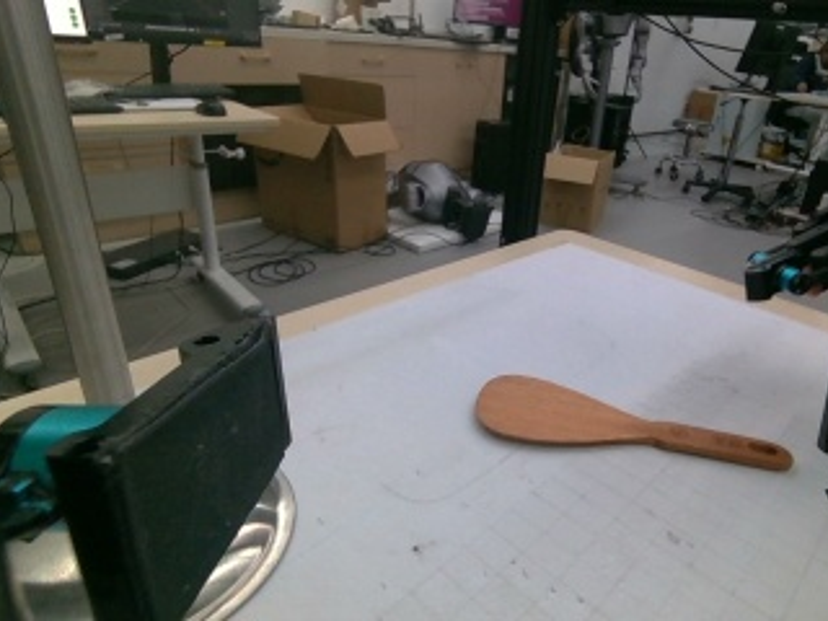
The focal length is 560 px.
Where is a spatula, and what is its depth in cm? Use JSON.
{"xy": [531, 410], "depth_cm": 41.5}
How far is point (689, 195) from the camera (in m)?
4.059
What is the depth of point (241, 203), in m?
2.467
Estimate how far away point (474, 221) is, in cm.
251.1
